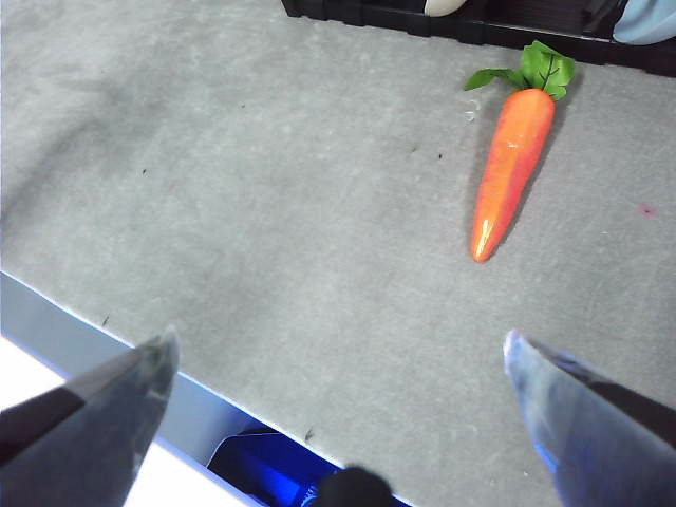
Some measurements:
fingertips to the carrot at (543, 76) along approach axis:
11.4 in
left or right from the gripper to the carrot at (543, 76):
Right
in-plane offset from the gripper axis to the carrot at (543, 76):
Right 6.2 in; up 2.6 in
